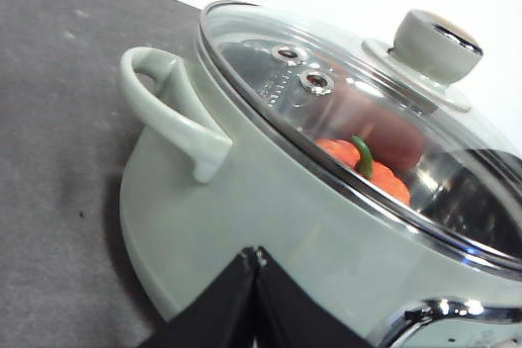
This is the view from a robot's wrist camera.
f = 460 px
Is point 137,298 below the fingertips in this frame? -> yes
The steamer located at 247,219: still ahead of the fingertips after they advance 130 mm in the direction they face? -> no
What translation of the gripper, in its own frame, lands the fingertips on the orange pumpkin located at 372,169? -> 76 mm right; 30 mm down; 158 mm forward
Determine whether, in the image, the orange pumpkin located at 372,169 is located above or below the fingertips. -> above
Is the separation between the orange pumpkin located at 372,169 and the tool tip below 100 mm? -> no
